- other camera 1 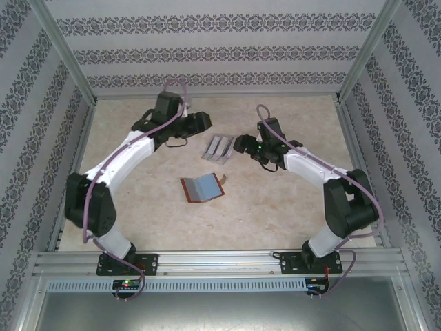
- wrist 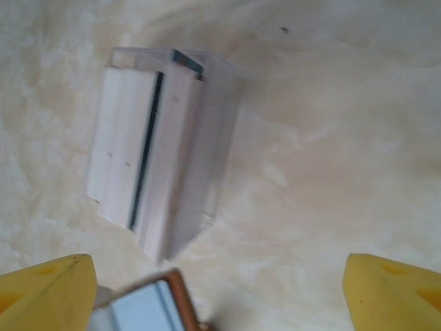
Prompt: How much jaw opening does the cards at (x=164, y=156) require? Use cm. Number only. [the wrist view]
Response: 8.6

